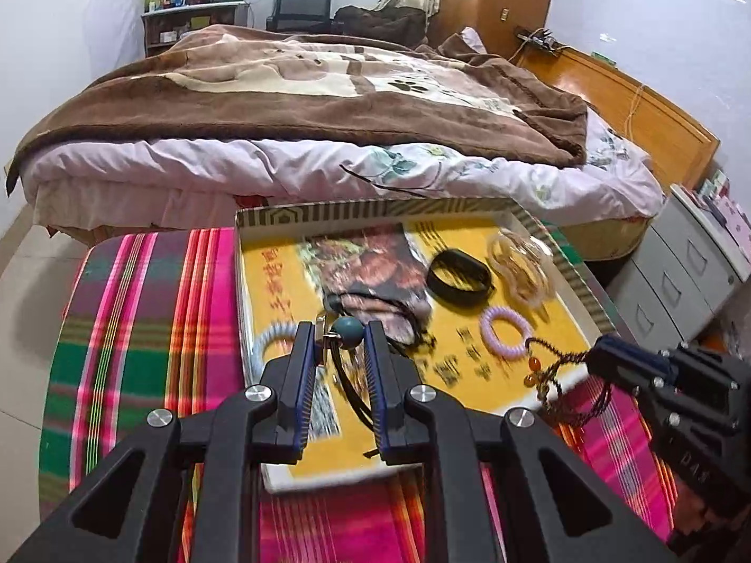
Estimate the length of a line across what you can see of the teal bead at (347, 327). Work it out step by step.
True span ≈ 1.3 cm
Opposite edges: (341, 316), (357, 345)
Span in the image = √((357 - 341)² + (345 - 316)²) = 33 px
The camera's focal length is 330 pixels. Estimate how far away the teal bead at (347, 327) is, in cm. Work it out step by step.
Distance = focal length × true span / span in the image = 330 × 1.3 / 33 = 13.0 cm
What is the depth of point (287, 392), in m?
0.081
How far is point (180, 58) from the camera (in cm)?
76.1
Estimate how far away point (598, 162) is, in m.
0.830
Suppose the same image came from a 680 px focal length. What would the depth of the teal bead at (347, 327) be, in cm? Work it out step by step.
Distance = focal length × true span / span in the image = 680 × 1.3 / 33 = 26.8 cm
